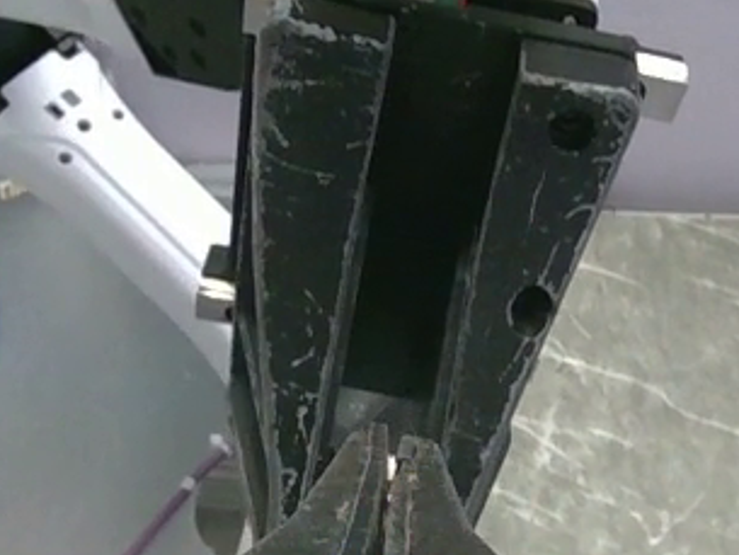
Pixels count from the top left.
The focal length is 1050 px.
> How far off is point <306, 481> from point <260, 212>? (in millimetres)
48
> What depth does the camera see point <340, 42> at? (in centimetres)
16.8
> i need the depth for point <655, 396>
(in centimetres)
65.0
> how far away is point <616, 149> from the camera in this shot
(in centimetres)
17.3
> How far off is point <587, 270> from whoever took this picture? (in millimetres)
727
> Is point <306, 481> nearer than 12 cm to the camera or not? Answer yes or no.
no
